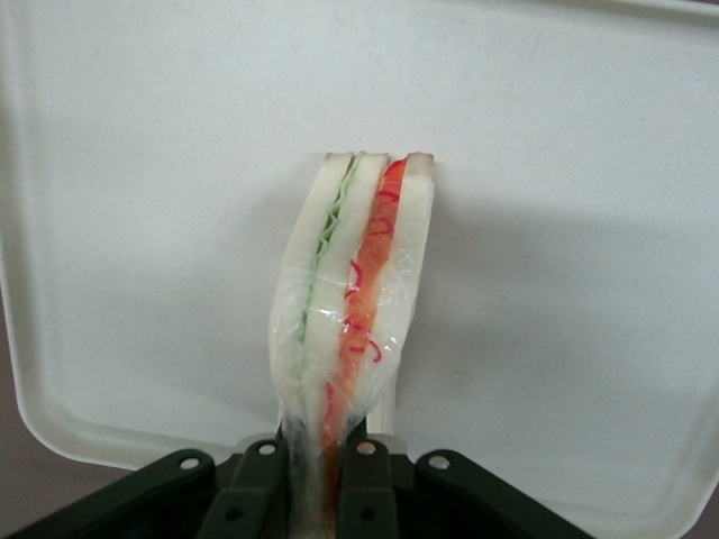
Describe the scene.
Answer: A black gripper holds a sandwich in clear wrapping, with white bread, a thin green layer and an orange-red filling. Behind it is a plain white tray with rounded corners and a raised rim. A brownish-grey surface shows at the edges of the photo.
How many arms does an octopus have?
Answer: An octopus has eight arms.
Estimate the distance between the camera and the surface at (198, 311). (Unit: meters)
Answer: In camera coordinates, the surface at (198, 311) has a depth of 0.226 meters.
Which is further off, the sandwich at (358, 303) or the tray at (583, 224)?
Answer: In terms of distance to the camera, between the sandwich at (358, 303) and the tray at (583, 224) the larger belongs to the tray.
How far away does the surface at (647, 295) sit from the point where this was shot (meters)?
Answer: The surface at (647, 295) has a depth from the camera of 0.207 meters.
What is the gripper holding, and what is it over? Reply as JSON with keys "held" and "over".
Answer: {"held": "wrapped sandwich", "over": "white tray"}
